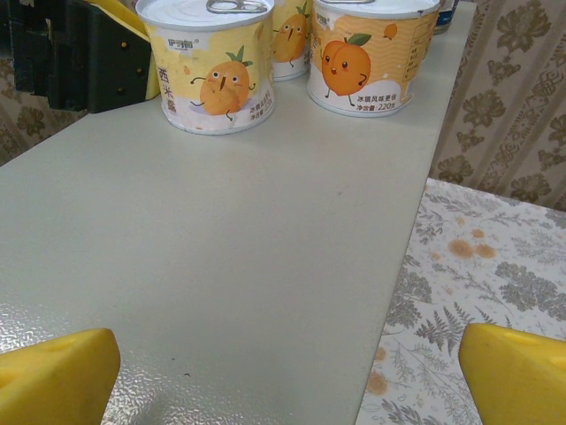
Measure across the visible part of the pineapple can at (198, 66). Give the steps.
True span ≈ 6.4 cm
Endpoints: (157, 67), (271, 66)
Span in the image = √((271 − 157)² + (67 − 66)²) = 114 px
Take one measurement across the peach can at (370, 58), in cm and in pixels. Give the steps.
True span ≈ 7.0 cm
Endpoints: (309, 58), (424, 58)
Span in the image = 424 − 309 = 115 px
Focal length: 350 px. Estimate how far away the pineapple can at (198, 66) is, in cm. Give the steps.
Depth = focal length × true span / span in the image = 350 × 6.4 / 114 = 19.6 cm
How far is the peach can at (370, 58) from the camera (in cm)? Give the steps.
Depth = focal length × true span / span in the image = 350 × 7.0 / 115 = 21.3 cm
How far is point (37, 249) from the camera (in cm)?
14.6
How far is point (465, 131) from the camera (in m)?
0.64
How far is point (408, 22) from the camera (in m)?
0.18
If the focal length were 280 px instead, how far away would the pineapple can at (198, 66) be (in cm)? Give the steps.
Depth = focal length × true span / span in the image = 280 × 6.4 / 114 = 15.7 cm
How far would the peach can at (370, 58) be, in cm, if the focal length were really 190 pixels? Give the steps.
Depth = focal length × true span / span in the image = 190 × 7.0 / 115 = 11.6 cm
